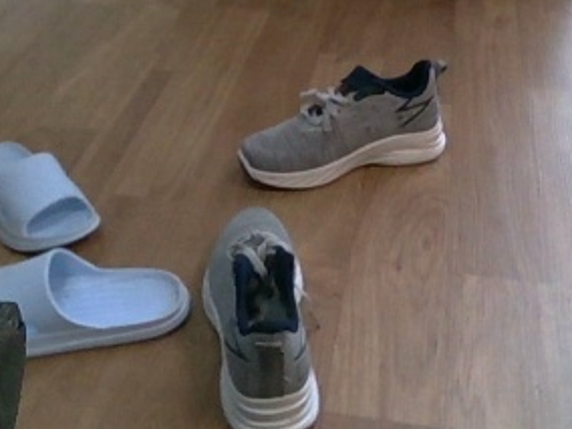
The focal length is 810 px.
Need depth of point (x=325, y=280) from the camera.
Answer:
Approx. 857 mm.
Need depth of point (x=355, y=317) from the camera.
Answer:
Approx. 817 mm.
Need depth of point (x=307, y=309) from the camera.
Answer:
Approx. 824 mm.
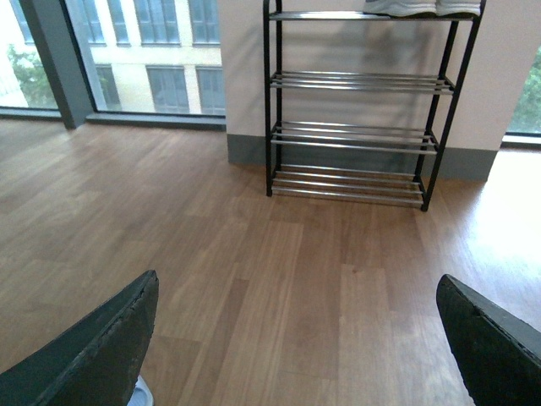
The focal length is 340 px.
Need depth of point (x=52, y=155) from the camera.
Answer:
Approx. 1423 mm.
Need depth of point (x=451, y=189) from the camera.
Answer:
Approx. 1141 mm.
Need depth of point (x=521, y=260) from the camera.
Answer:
Approx. 832 mm.
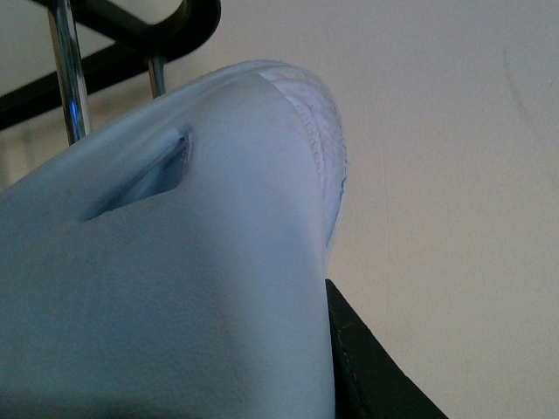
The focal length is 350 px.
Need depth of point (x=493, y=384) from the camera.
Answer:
Approx. 208 mm.
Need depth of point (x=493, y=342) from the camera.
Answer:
Approx. 206 mm.
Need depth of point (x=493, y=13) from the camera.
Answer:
Approx. 189 mm.
